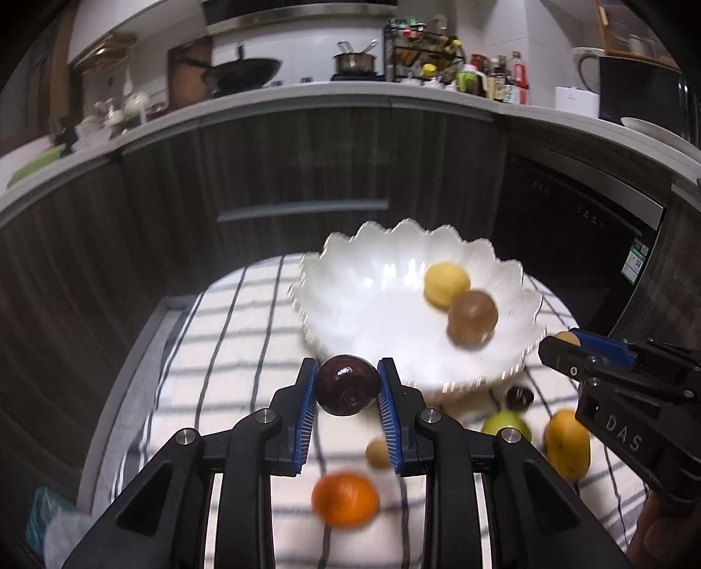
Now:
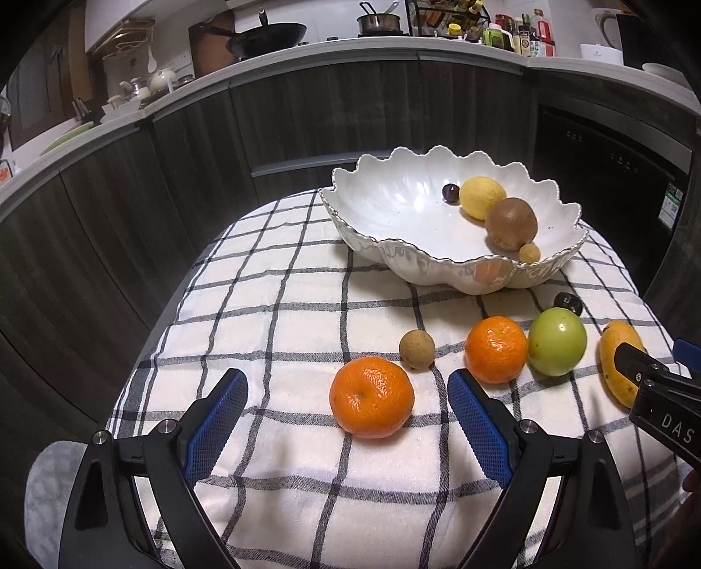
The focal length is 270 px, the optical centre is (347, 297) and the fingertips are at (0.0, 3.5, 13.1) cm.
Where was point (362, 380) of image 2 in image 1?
[338, 493]
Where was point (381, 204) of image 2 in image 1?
[348, 290]
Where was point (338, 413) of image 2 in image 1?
[318, 511]
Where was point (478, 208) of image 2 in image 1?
[442, 296]
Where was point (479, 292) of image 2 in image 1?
[439, 402]
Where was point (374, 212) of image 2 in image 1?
[341, 299]
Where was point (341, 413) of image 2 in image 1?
[320, 512]
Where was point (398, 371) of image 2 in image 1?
[366, 484]
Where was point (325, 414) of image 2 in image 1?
[307, 509]
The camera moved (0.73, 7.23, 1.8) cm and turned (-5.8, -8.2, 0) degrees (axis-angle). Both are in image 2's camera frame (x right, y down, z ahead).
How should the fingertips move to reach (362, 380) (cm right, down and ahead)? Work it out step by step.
Match in image 1: (338, 493)
Lens distortion: too large to triangulate
Estimated depth ~ 13.9 cm
Right of the camera = (x - centre x) * depth / focal length = (362 - 347) * 13.9 / 270 = 0.8 cm
Down from the camera = (y - centre y) * depth / focal length = (380 - 297) * 13.9 / 270 = 4.3 cm
From the fingertips = (right, down, depth) - fingertips = (0.8, 4.3, 13.9) - (0.0, 3.5, 13.1) = (0.8, 0.8, 0.8) cm
Between the fingers? maybe
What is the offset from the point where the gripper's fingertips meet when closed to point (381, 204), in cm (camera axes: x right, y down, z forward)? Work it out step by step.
Match in image 1: (348, 290)
Lens distortion: too large to triangulate
Estimated depth ~ 33.0 cm
Right of the camera ~ 4.3 cm
Down from the camera ~ -12.0 cm
From the fingertips = (right, down, depth) - fingertips = (4.3, -12.0, 33.0) - (0.0, 3.5, 13.1) = (4.3, -15.5, 19.9) cm
Between the fingers? no
